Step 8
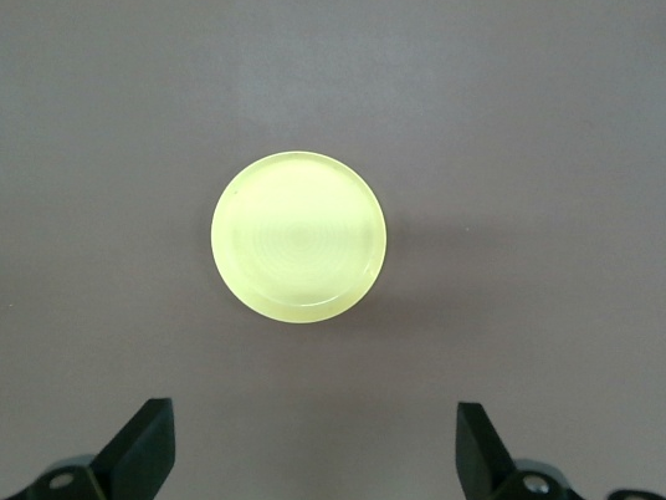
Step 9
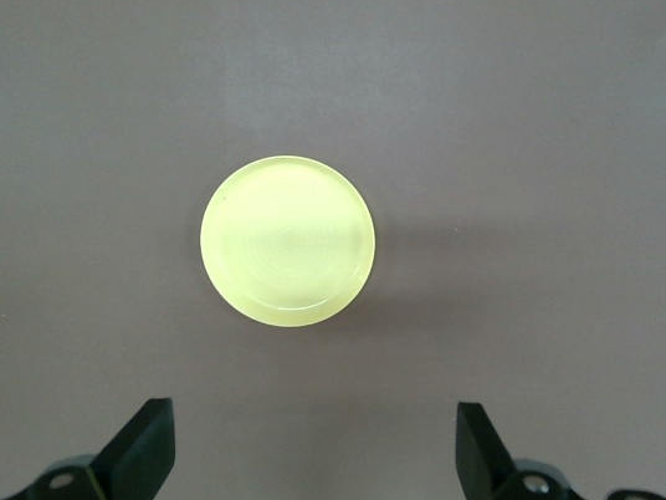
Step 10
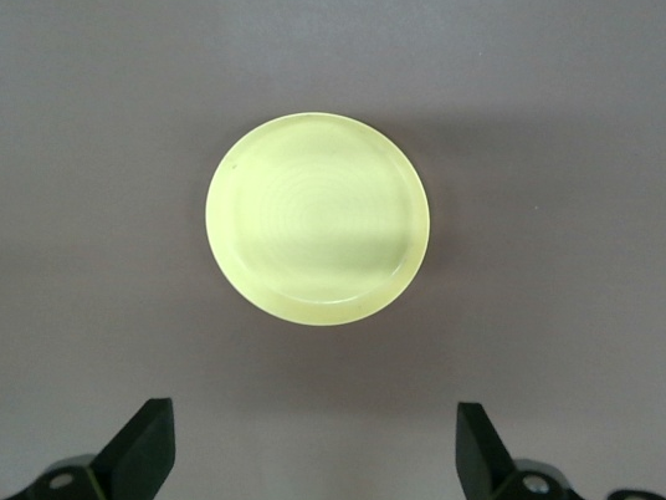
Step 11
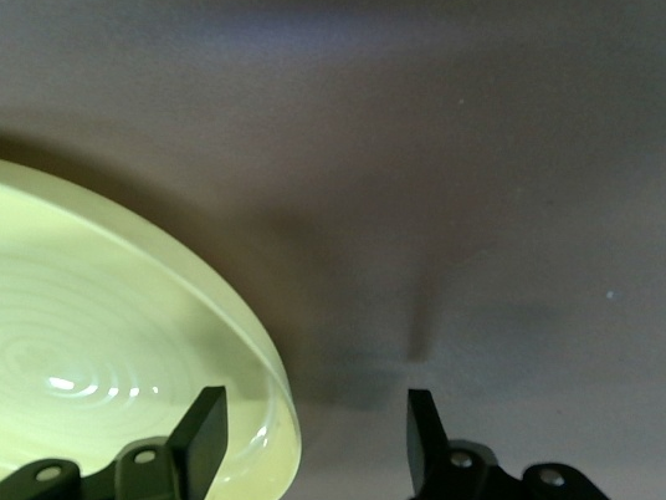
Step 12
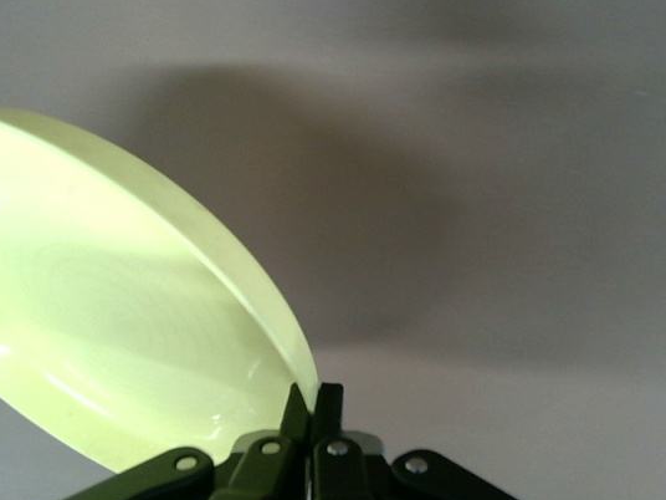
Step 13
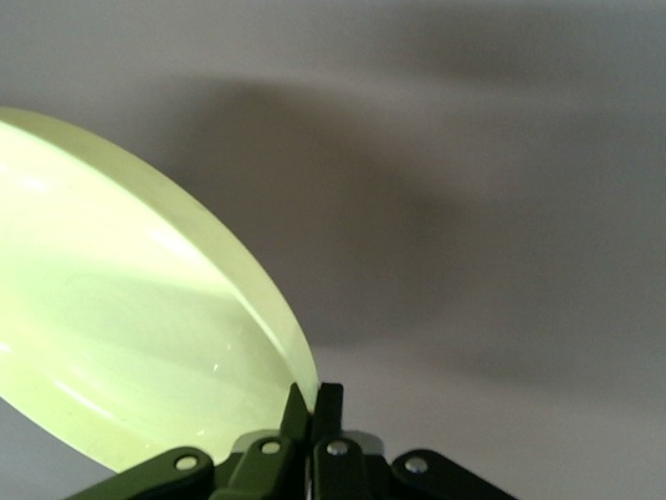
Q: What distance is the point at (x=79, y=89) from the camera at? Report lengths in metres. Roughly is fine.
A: 0.30
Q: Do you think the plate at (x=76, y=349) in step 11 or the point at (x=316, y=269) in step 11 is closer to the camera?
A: point at (x=316, y=269) in step 11
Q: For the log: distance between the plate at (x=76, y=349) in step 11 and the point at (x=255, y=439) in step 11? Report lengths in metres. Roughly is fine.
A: 0.07
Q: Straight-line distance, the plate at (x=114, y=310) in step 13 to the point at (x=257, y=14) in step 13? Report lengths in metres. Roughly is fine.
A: 0.17
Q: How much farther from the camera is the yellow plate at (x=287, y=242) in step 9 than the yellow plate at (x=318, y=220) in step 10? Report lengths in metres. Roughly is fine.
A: 0.12
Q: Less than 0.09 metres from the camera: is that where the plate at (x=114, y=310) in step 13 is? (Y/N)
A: N
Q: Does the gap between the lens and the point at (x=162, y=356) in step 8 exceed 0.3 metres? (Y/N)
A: Y
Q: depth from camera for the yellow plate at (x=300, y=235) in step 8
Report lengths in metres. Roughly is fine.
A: 0.52
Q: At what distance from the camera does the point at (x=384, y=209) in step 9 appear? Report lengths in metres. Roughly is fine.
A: 0.52
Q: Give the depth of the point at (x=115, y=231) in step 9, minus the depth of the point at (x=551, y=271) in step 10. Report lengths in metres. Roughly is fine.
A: 0.12
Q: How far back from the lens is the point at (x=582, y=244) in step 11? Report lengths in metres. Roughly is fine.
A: 0.12
